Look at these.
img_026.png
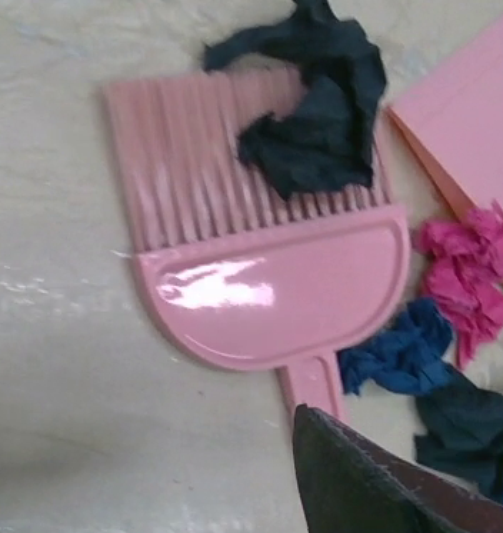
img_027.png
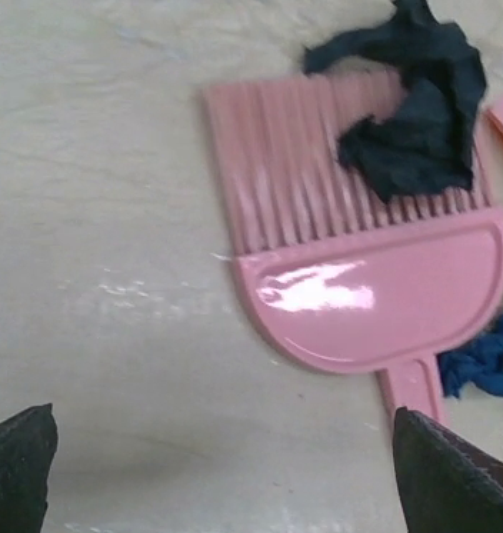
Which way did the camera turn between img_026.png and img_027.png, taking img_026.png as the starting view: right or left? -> Left.
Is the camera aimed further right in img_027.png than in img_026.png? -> No.
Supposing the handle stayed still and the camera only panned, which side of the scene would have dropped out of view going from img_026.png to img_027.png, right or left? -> Right.
